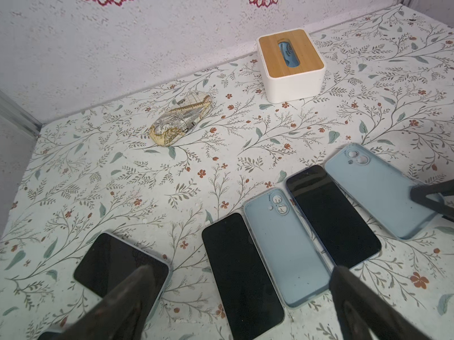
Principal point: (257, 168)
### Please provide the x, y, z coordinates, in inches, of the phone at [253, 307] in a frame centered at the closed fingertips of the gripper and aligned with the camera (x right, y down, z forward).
0.6, 4.6, 5.9

